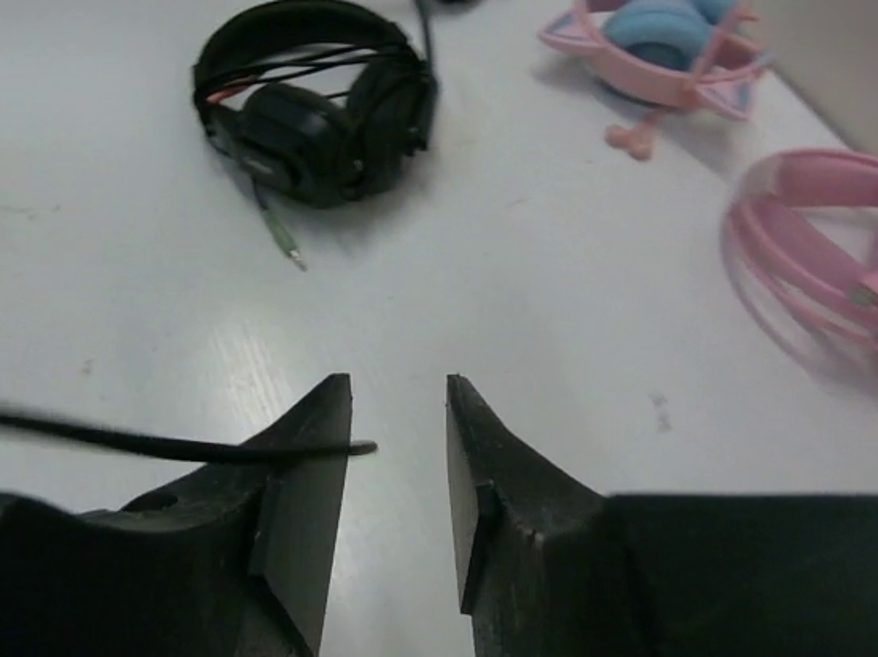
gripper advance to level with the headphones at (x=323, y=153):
22 cm
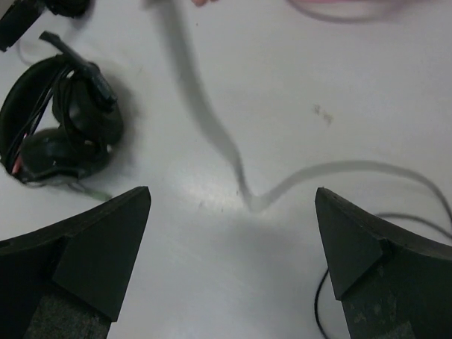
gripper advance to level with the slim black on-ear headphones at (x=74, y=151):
11 cm
